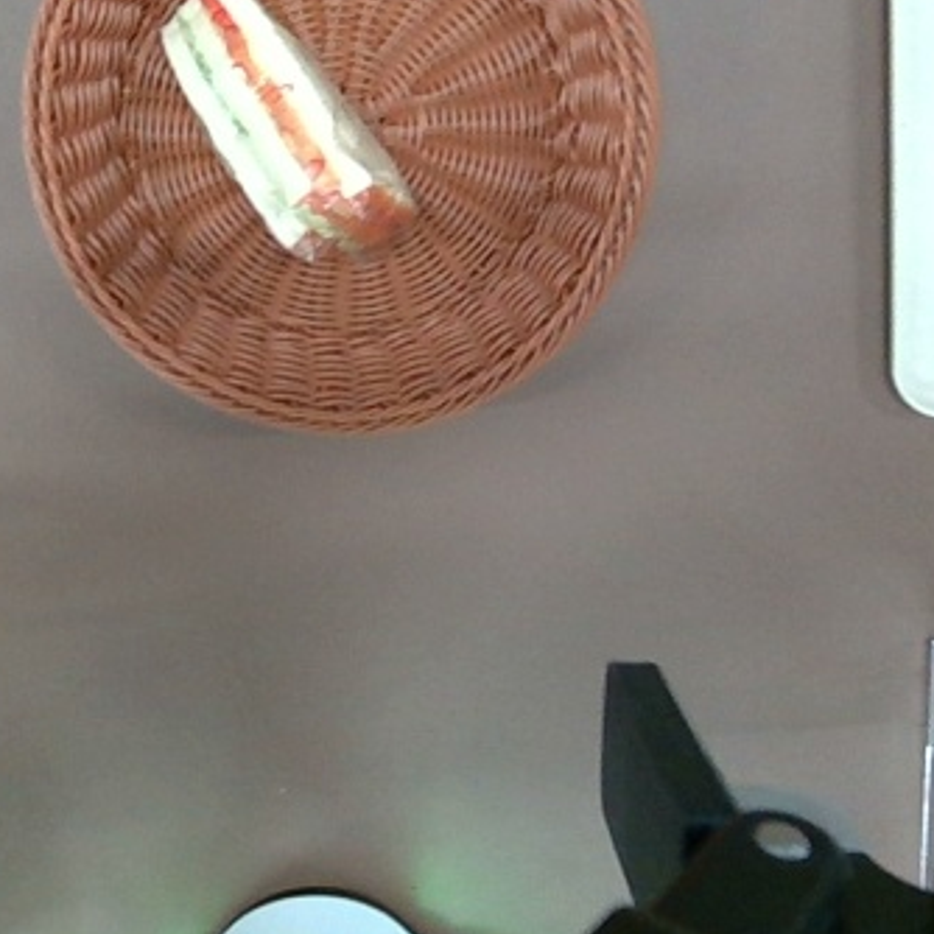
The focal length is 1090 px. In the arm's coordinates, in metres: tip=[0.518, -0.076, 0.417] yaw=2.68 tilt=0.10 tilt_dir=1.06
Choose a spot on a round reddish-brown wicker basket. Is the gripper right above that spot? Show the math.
Round reddish-brown wicker basket: pixel (507, 205)
Where the gripper would land: (349, 217)
Gap right in the image: about 0.080 m
Gap up in the image: about 0.007 m
Image right, in the arm's axes = (cos(yaw), sin(yaw)) = (cos(2.68), sin(2.68)) = (-0.895, 0.445)
Image up, in the arm's axes = (-sin(yaw), cos(yaw)) = (-0.445, -0.895)
Move = gap right * image right + gap up * image up = 0.080 * (-0.895, 0.445) + 0.007 * (-0.445, -0.895) = (-0.075, 0.029) m
Goal = tip + move = (0.518, -0.076) + (-0.075, 0.029) = (0.443, -0.047) m
Length of the move = sqrt((-0.075)^2 + 0.029^2) = 0.080 m
Lined up (within 0.02 m)? 0.080 >= 0.02, so no
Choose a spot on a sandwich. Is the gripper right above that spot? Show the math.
Sandwich: pixel (286, 121)
Where the gripper would land: (349, 217)
Gap right in the image: about -0.023 m
Gap up in the image: about 0.058 m
Image right, in the arm's axes = (cos(yaw), sin(yaw)) = (cos(2.68), sin(2.68)) = (-0.895, 0.445)
Image up, in the arm's axes = (-sin(yaw), cos(yaw)) = (-0.445, -0.895)
Move = gap right * image right + gap up * image up = -0.023 * (-0.895, 0.445) + 0.058 * (-0.445, -0.895) = (-0.005, -0.062) m
Goal = tip + move = (0.518, -0.076) + (-0.005, -0.062) = (0.513, -0.138) m
Length of the move = sqrt((-0.005)^2 + (-0.062)^2) = 0.062 m
Lined up (within 0.02 m)? 0.062 >= 0.02, so no
